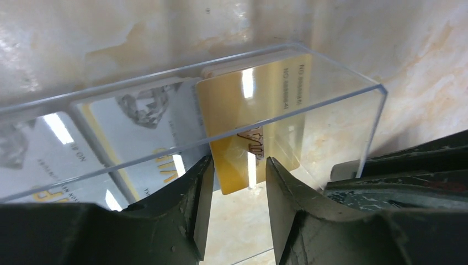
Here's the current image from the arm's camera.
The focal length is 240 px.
[request] what's the forward distance to the gold card from the fingertips along the approach axis
[reply] 1.6 centimetres.
[request] In which direction and by how much should the end effector translate sideways to align with the gold card?
[reply] 0.5 centimetres to the right.
